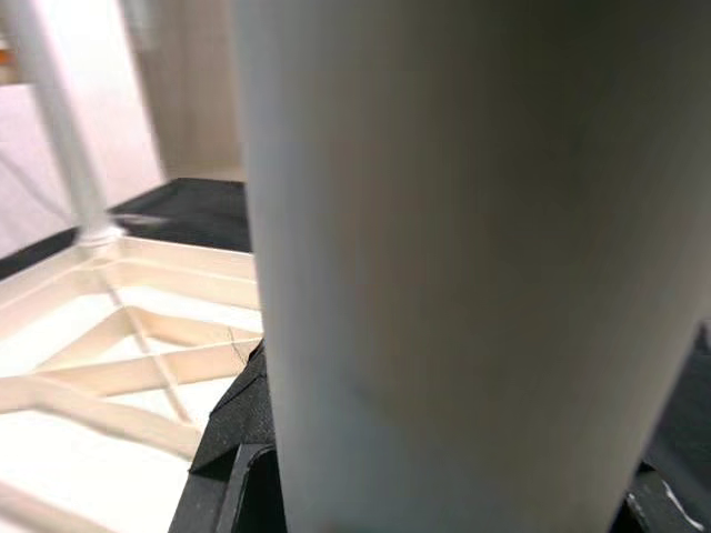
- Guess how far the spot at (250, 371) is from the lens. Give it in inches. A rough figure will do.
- 3 in
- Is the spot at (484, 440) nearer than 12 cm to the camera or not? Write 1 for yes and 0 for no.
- 1
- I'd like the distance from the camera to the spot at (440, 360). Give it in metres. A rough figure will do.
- 0.05 m
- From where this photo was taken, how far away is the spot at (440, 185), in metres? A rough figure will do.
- 0.04 m
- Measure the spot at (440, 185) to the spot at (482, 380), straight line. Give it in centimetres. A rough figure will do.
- 2 cm
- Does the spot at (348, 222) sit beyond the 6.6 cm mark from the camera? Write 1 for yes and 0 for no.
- 0
